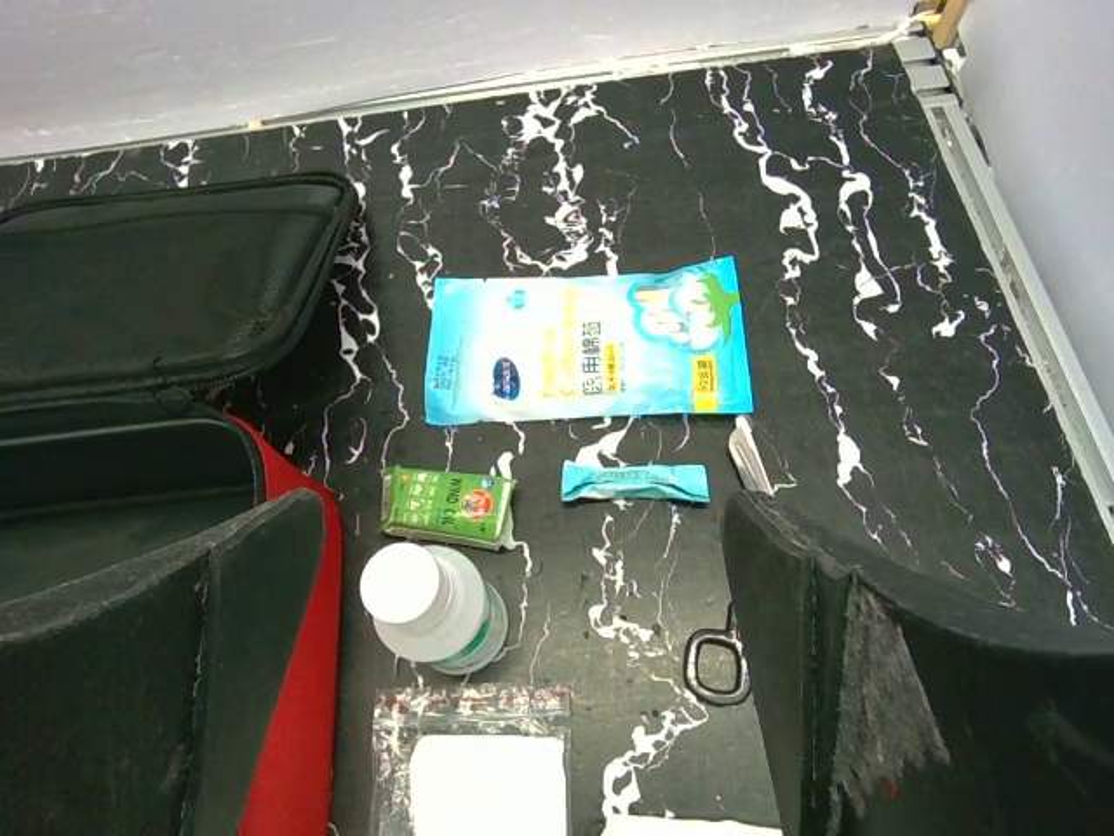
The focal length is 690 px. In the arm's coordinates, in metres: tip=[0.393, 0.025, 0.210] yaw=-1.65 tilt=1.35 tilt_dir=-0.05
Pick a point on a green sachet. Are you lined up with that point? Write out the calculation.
Green sachet: at (442, 505)
Spot straight below the gripper: (582, 646)
Offset right in the picture ≈ -0.064 m
Offset up in the picture ≈ 0.064 m
Picture right, in the arm's axes = (cos(yaw), sin(yaw)) = (cos(-1.65), sin(-1.65)) = (-0.079, -0.997)
Picture up, in the arm's axes = (-sin(yaw), cos(yaw)) = (0.997, -0.079)
Move = offset right * picture right + offset up * picture up = -0.064 * (-0.079, -0.997) + 0.064 * (0.997, -0.079) = (0.069, 0.059) m
Goal = tip + move = (0.393, 0.025) + (0.069, 0.059) = (0.462, 0.084) m
Distance to move = sqrt(0.069^2 + 0.059^2) = 0.091 m
Lined up (within 0.02 m)? 0.091 >= 0.02, so no
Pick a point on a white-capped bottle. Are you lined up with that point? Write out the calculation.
White-capped bottle: at (430, 605)
Spot straight below the gripper: (582, 646)
Offset right in the picture ≈ -0.046 m
Offset up in the picture ≈ -0.001 m
Picture right, in the arm's axes = (cos(yaw), sin(yaw)) = (cos(-1.65), sin(-1.65)) = (-0.079, -0.997)
Picture up, in the arm's axes = (-sin(yaw), cos(yaw)) = (0.997, -0.079)
Move = offset right * picture right + offset up * picture up = -0.046 * (-0.079, -0.997) + (-0.001) * (0.997, -0.079) = (0.003, 0.046) m
Goal = tip + move = (0.393, 0.025) + (0.003, 0.046) = (0.396, 0.071) m
Distance to move = sqrt(0.003^2 + 0.046^2) = 0.046 m
Lined up (within 0.02 m)? 0.046 >= 0.02, so no
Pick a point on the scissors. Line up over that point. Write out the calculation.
Scissors: at (724, 636)
Spot straight below the gripper: (582, 646)
Offset right in the picture ≈ 0.066 m
Offset up in the picture ≈ 0.002 m
Picture right, in the arm's axes = (cos(yaw), sin(yaw)) = (cos(-1.65), sin(-1.65)) = (-0.079, -0.997)
Picture up, in the arm's axes = (-sin(yaw), cos(yaw)) = (0.997, -0.079)
Move = offset right * picture right + offset up * picture up = 0.066 * (-0.079, -0.997) + 0.002 * (0.997, -0.079) = (-0.003, -0.066) m
Goal = tip + move = (0.393, 0.025) + (-0.003, -0.066) = (0.390, -0.041) m
Distance to move = sqrt((-0.003)^2 + (-0.066)^2) = 0.066 m
Lined up already (within 0.02 m)? 0.066 >= 0.02, so no
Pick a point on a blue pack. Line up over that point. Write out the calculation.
Blue pack: at (648, 343)
Spot straight below the gripper: (582, 646)
Offset right in the picture ≈ 0.041 m
Offset up in the picture ≈ 0.152 m
Picture right, in the arm's axes = (cos(yaw), sin(yaw)) = (cos(-1.65), sin(-1.65)) = (-0.079, -0.997)
Picture up, in the arm's axes = (-sin(yaw), cos(yaw)) = (0.997, -0.079)
Move = offset right * picture right + offset up * picture up = 0.041 * (-0.079, -0.997) + 0.152 * (0.997, -0.079) = (0.148, -0.053) m
Goal = tip + move = (0.393, 0.025) + (0.148, -0.053) = (0.541, -0.028) m
Distance to move = sqrt(0.148^2 + (-0.053)^2) = 0.157 m
Lined up already (within 0.02 m)? 0.157 >= 0.02, so no
